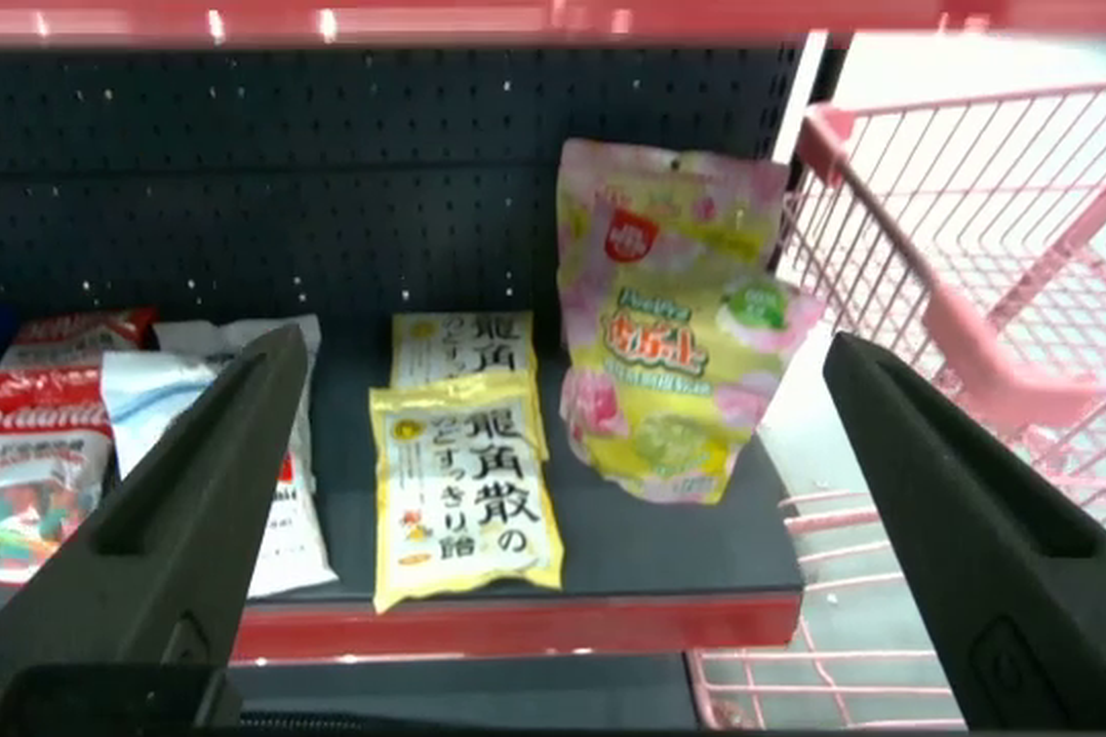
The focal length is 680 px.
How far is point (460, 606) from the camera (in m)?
0.436
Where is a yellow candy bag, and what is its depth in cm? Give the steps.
Position in the image: (464, 510)
Edges: (379, 499), (540, 478)
Apparent size = √((540 − 379)² + (499 − 478)²) = 162 px
Real size ≈ 11.3 cm
Depth = focal length × real size / apparent size = 680 × 11.3 / 162 = 47.4 cm
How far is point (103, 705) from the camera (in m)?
0.061
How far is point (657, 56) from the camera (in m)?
0.468
